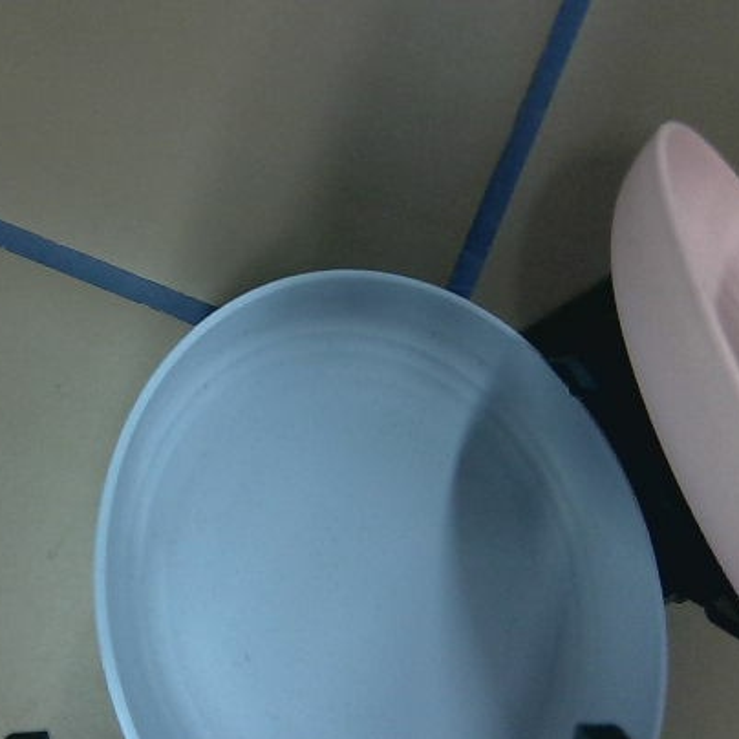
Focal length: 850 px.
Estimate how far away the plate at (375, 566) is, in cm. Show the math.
Real span ≈ 19.0 cm
Opposite edges: (97, 574), (655, 574)
Span in pixels = 655 - 97 = 558 px
Depth = focal length × real span / span in pixels = 850 × 19.0 / 558 = 28.9 cm
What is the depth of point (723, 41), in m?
0.313
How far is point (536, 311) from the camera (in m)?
0.315
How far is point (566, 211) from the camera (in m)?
0.312
